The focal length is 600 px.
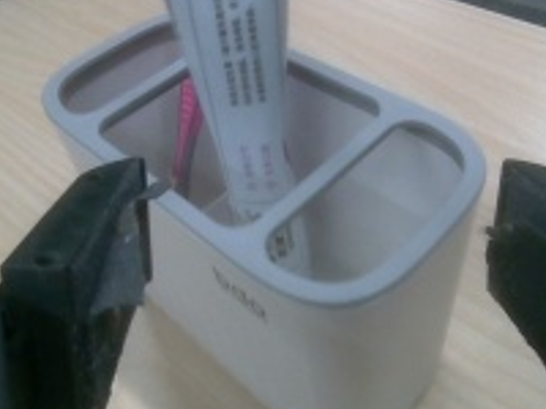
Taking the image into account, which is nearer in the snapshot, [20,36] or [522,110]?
[522,110]

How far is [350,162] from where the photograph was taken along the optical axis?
6.91 inches

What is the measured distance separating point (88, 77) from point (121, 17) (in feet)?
0.86

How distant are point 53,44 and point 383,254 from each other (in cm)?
33.6

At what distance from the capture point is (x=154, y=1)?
1.548ft

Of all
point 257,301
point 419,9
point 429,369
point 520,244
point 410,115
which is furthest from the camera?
point 419,9

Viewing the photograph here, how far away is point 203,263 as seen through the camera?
0.17 meters

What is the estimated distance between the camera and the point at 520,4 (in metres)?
1.56

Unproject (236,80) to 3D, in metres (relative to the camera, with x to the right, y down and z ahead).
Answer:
(-0.011, -0.037, 0.175)

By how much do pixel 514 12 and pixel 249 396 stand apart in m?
1.56

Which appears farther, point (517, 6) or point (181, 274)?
point (517, 6)

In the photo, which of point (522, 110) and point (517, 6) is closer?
point (522, 110)

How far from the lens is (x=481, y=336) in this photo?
0.26 meters

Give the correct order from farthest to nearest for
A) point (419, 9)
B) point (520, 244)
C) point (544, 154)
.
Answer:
point (419, 9) > point (544, 154) > point (520, 244)

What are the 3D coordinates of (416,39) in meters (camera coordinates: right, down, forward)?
(0.099, -0.114, 0.402)

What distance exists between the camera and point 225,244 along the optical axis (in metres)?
0.15

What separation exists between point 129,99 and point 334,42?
0.24 metres

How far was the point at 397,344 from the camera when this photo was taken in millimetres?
177

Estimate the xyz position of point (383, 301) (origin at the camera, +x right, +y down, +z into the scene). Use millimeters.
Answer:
(27, 23, 147)

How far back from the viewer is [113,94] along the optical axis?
22.9 cm

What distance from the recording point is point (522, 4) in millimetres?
1563

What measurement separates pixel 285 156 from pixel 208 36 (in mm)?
50

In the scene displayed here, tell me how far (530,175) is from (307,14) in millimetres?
370
